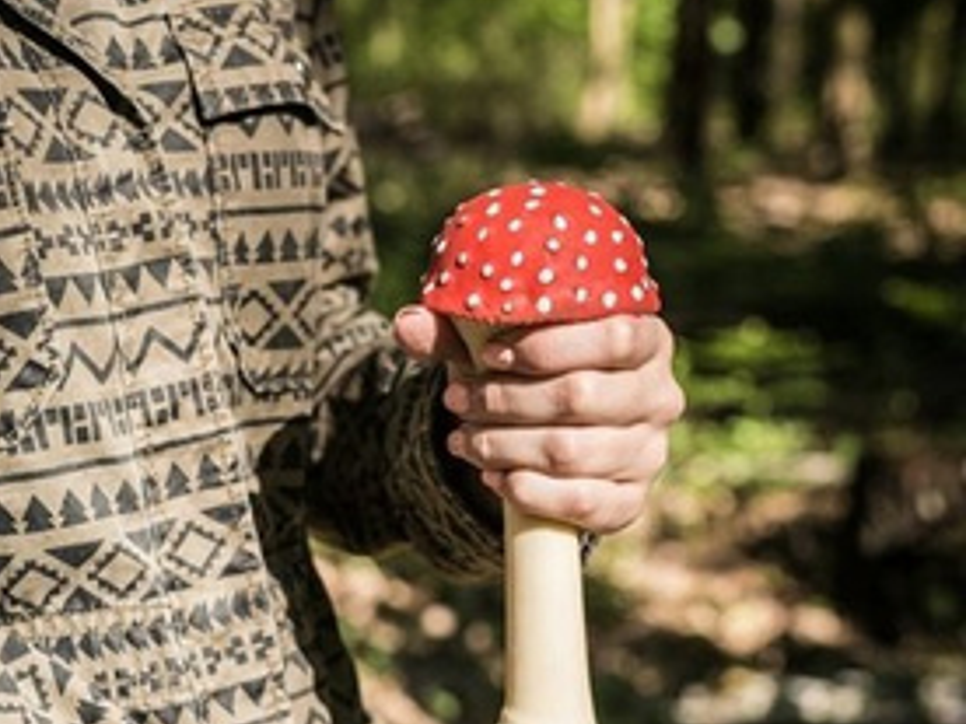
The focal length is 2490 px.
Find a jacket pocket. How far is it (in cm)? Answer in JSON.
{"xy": [264, 190], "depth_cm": 101.7}
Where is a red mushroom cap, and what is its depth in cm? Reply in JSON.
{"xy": [537, 260], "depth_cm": 90.7}
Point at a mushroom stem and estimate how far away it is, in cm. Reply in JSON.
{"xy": [544, 683], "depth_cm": 95.8}
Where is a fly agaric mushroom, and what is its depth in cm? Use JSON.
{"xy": [544, 561], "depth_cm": 95.5}
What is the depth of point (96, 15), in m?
0.966
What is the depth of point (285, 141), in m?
1.027
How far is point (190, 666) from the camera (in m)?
0.971
